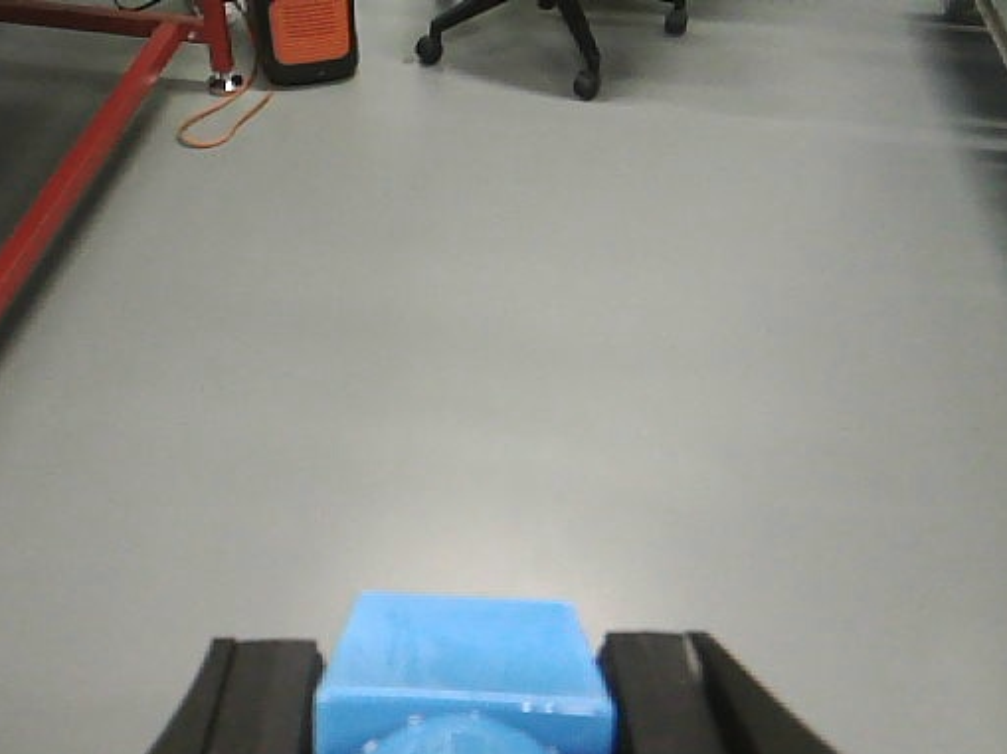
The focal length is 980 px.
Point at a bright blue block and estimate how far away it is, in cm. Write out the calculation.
Pixel: (420, 658)
Edge pixels: (318, 688), (613, 723)
Size in the image = sqrt((613 - 318)^2 + (723 - 688)^2) = 297 px
Physical size: about 3.5 cm
Distance from the camera = focal length * physical size / size in the image = 980 * 3.5 / 297 = 11.5 cm
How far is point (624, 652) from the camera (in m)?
0.128
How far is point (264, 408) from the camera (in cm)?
158.0
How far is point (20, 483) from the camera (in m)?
1.476
